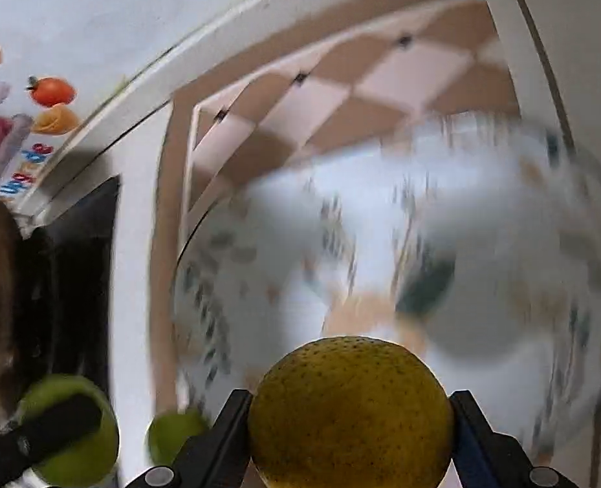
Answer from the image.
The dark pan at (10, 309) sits 308 mm from the camera.
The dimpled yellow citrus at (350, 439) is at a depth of 79 mm.
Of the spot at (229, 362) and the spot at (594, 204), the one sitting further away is the spot at (229, 362).
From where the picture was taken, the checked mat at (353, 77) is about 242 mm away.
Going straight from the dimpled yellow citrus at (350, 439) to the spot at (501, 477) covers 34 mm.
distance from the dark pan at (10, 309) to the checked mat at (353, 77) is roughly 359 mm
